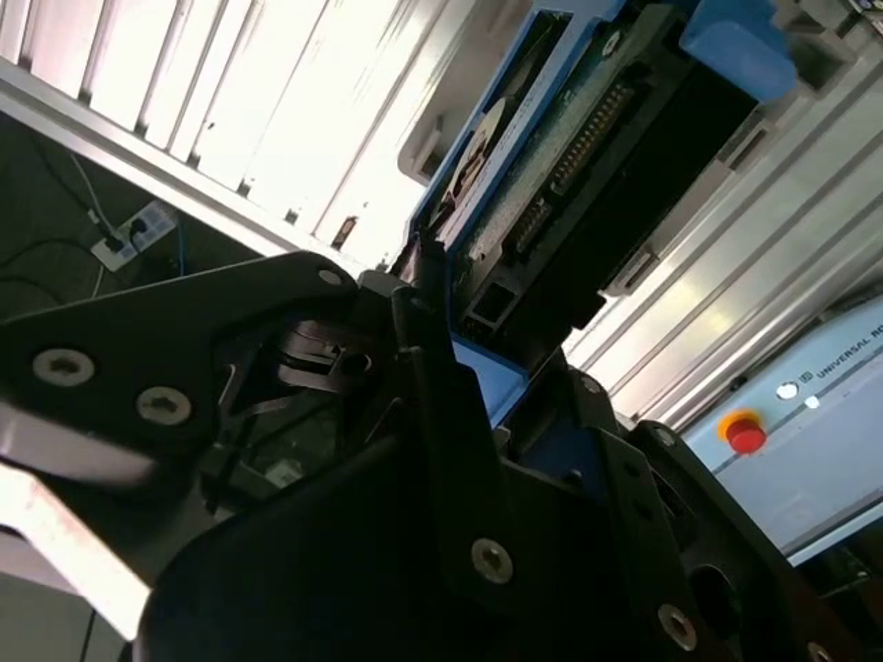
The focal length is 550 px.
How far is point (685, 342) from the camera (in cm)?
47.4
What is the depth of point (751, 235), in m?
0.421
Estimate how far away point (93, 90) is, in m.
0.378
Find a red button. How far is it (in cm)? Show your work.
Pixel: (747, 435)
Endpoints: (730, 444), (761, 428)
Size in pixels = √((761 - 730)² + (444 - 428)²) = 35 px
Actual size ≈ 2.8 cm
Distance = focal length · actual size / size in pixels = 550 · 2.8 / 35 = 44.0 cm
